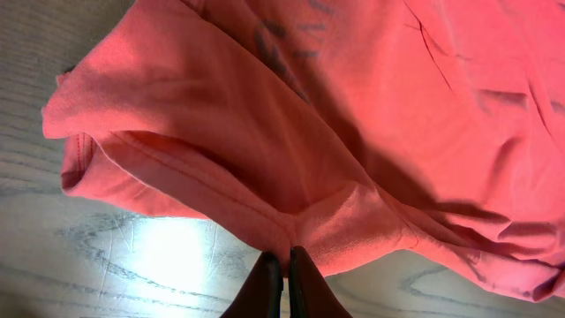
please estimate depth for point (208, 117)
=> Approximately 160 mm
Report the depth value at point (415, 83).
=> Approximately 237 mm
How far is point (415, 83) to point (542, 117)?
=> Approximately 164 mm
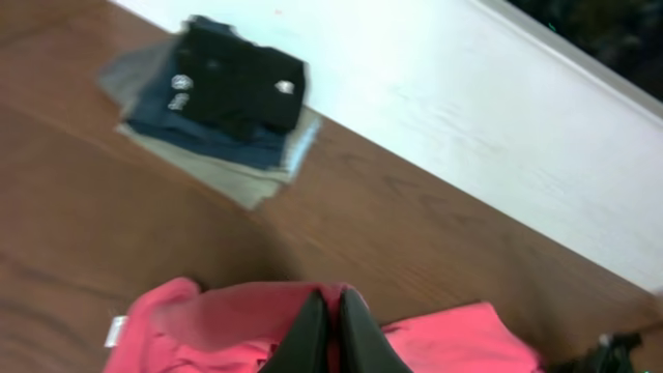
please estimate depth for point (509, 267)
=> Approximately 759 mm
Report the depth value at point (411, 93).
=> Approximately 710 mm
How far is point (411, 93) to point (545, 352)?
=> Approximately 583 mm
